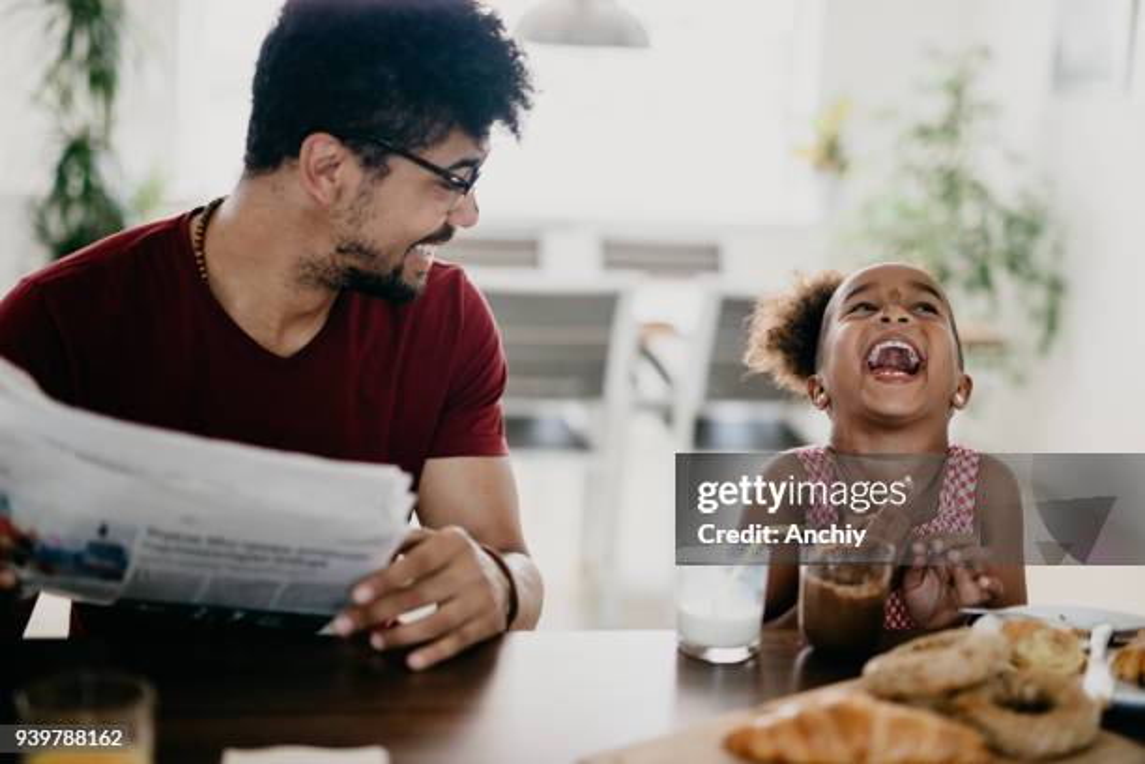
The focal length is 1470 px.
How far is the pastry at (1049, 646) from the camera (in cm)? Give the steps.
Endpoints: (1003, 636), (1086, 649)
Physical span ≈ 6.8 cm
Apparent span = √((1086 − 1003)² + (649 − 636)²) = 84 px
Distance = focal length × physical span / apparent span = 1470 × 6.8 / 84 = 119.0 cm
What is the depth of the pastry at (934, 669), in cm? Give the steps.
Endpoints: (861, 686), (1005, 639)
Physical span ≈ 11.5 cm
Apparent span = √((1005 − 861)² + (686 − 639)²) = 151 px
Distance = focal length × physical span / apparent span = 1470 × 11.5 / 151 = 112.0 cm
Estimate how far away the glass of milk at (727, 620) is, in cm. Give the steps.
Endpoints: (721, 565), (721, 664)
Physical span ≈ 8.9 cm
Apparent span = 664 − 565 = 99 px
Distance = focal length × physical span / apparent span = 1470 × 8.9 / 99 = 132.2 cm
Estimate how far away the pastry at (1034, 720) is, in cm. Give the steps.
Endpoints: (950, 714), (1101, 714)
Physical span ≈ 11.2 cm
Apparent span = 1101 − 950 = 151 px
Distance = focal length × physical span / apparent span = 1470 × 11.2 / 151 = 109.0 cm
